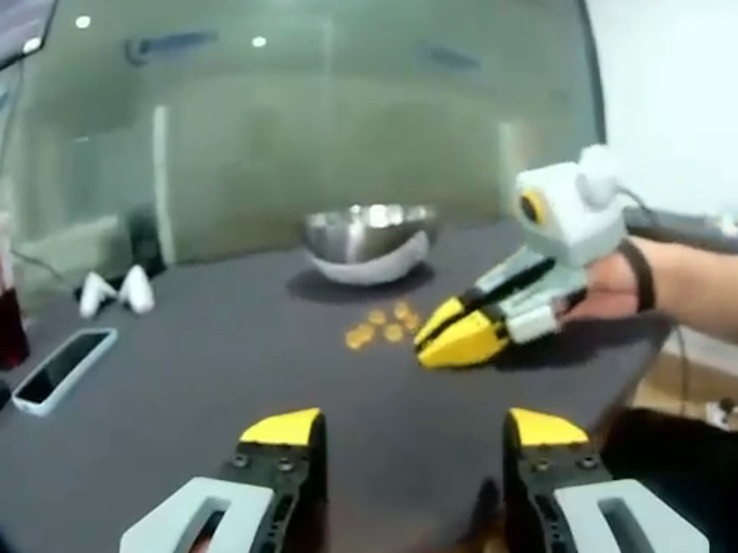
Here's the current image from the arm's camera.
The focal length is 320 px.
**Question:** Is there a bowl in this image? True or false?
**Answer:** true

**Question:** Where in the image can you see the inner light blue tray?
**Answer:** I can't tell, because I don't see any inner light blue tray.

**Question:** The point at (475, 293) is how far from the camera, in cm? Reply in plain English.
**Answer:** Approximately 25.2 centimetres.

**Question:** How much further from the lens than the candies at (381, 329) is the point at (391, 191), in cm? Reply in plain English.
**Answer:** That's about 54.8 centimetres.

